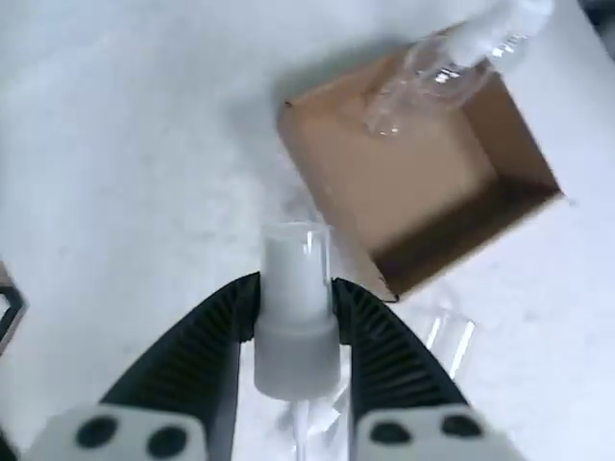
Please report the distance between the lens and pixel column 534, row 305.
35.7 centimetres
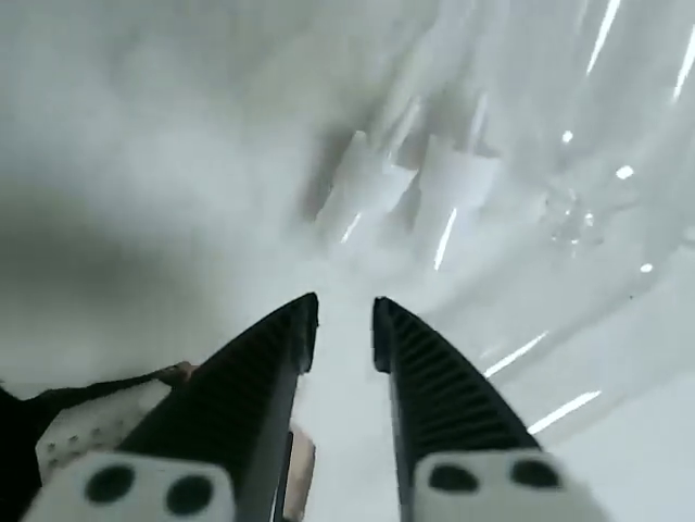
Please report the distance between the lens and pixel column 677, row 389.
20.8 centimetres
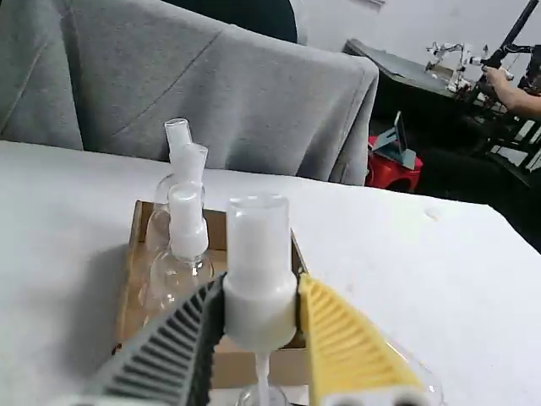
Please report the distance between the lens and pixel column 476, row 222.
60.1 centimetres
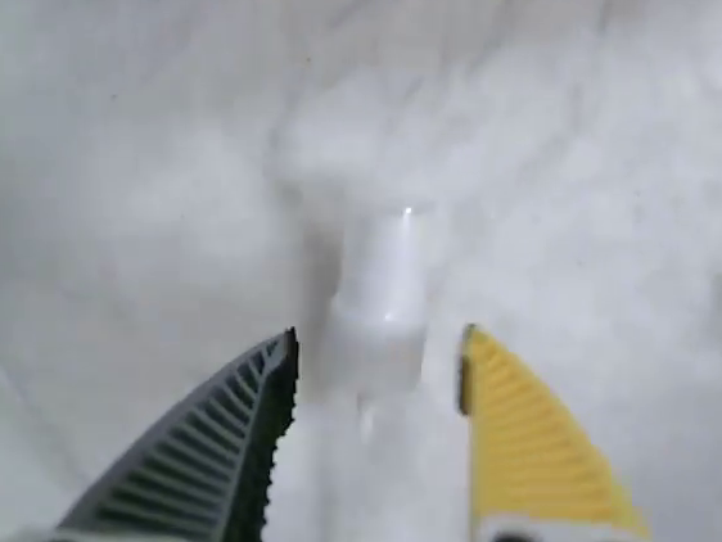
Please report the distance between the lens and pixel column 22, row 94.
13.0 centimetres
